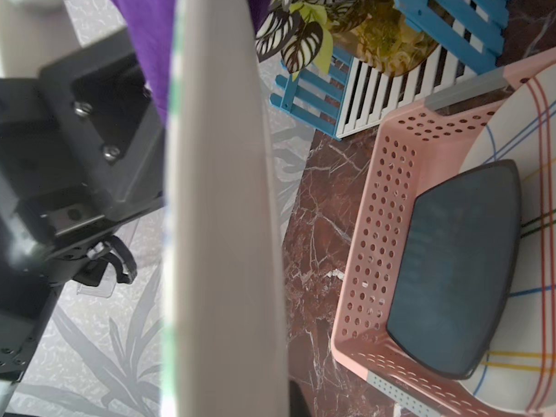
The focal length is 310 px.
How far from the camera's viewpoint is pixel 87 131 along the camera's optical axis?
129 millimetres

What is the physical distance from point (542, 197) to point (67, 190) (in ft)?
1.03

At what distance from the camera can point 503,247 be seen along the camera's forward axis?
0.25 m

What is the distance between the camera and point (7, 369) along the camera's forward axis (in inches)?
7.86

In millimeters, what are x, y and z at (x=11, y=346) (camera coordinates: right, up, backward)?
(-175, -84, -192)

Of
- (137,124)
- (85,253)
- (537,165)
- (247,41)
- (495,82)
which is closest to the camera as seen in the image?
(247,41)

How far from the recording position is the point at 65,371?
0.61 metres

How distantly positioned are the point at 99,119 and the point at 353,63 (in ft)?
2.00

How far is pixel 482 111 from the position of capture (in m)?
0.34

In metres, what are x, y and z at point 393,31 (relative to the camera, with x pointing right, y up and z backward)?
(0.160, 0.230, -0.445)

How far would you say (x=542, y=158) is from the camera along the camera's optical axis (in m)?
0.26

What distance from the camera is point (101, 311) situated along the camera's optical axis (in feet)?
2.09

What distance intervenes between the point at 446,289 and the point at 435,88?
264 mm

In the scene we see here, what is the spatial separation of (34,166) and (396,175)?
15.11 inches

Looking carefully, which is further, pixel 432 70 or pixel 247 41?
pixel 432 70

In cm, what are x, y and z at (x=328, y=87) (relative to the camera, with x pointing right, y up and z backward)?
(9.8, 22.2, -62.1)

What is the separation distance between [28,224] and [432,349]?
1.060 feet

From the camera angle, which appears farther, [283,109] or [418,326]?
[283,109]

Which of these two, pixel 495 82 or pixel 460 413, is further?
pixel 495 82

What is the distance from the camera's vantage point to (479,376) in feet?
0.84

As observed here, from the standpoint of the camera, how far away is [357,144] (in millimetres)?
583

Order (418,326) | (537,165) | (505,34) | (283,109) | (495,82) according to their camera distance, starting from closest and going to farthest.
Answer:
(537,165), (495,82), (418,326), (505,34), (283,109)

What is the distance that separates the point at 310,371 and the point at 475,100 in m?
0.43
